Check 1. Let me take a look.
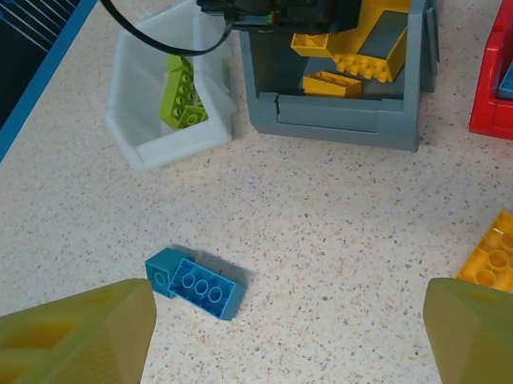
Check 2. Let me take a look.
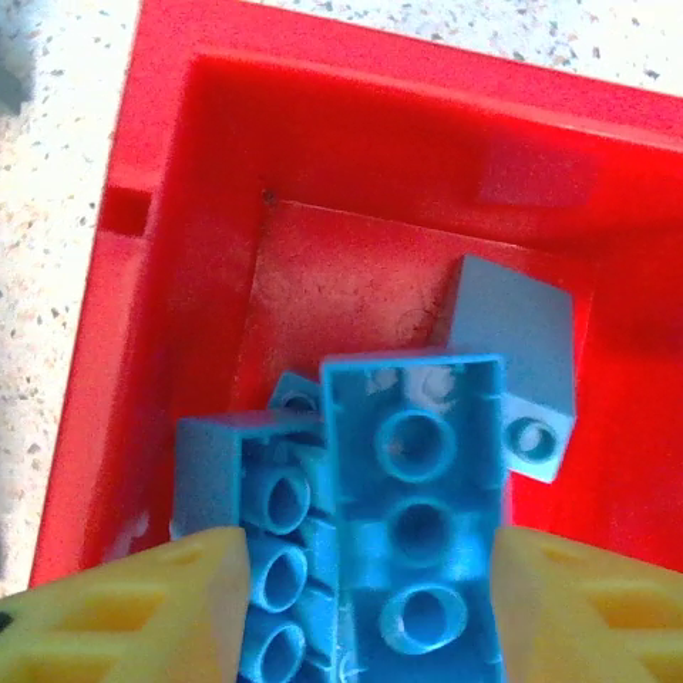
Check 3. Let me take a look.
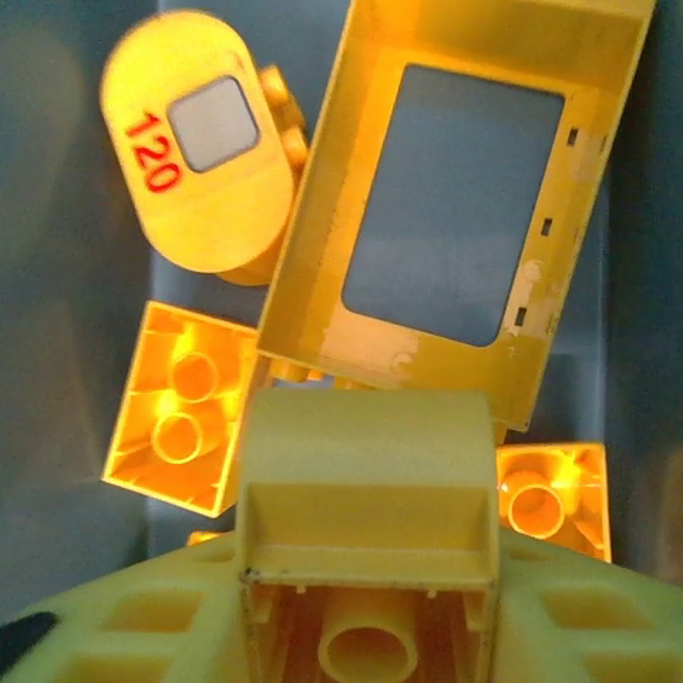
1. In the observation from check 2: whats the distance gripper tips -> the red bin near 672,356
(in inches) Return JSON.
{"answer_in": 3}
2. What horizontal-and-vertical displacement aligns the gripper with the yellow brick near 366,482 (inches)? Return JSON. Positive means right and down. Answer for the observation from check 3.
{"right_in": 0, "down_in": -1}
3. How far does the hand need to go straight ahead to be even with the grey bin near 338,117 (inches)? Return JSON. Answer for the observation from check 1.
{"answer_in": 9}
